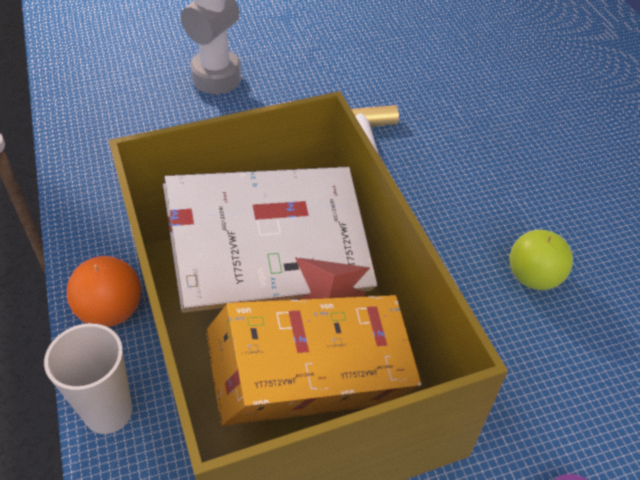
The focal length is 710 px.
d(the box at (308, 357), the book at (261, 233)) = 153mm.
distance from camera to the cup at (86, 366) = 703mm.
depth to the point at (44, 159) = 966mm.
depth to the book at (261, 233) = 713mm.
